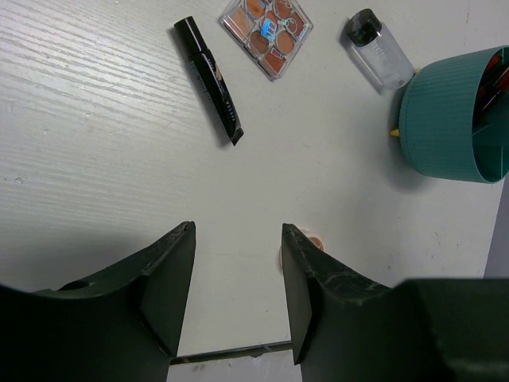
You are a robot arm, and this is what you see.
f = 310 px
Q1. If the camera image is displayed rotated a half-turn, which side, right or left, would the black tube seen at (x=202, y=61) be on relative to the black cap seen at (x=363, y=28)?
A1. right

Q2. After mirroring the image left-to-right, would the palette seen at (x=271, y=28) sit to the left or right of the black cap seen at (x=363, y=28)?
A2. right

